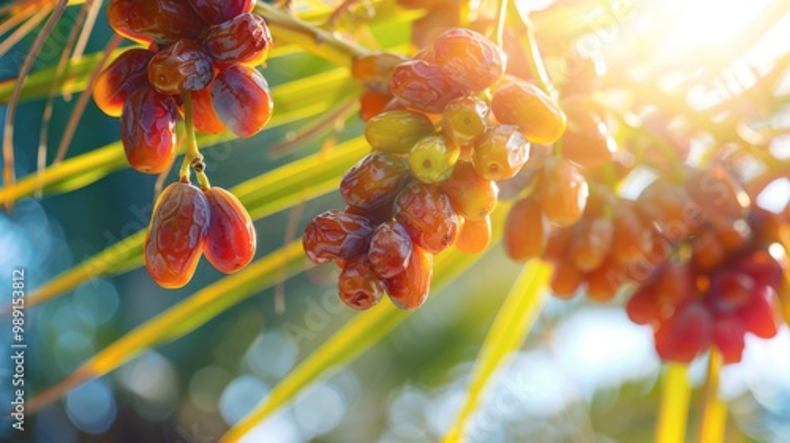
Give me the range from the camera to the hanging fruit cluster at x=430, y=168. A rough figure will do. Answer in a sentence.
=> The depth of the hanging fruit cluster at x=430, y=168 is 24 inches.
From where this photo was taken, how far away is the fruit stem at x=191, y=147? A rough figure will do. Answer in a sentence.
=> The fruit stem at x=191, y=147 lies at roughly 23 inches from the camera.
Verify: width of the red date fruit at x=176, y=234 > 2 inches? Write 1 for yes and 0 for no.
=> 0
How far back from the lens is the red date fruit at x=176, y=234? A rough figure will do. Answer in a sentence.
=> The camera sees the red date fruit at x=176, y=234 at a depth of 23 inches.
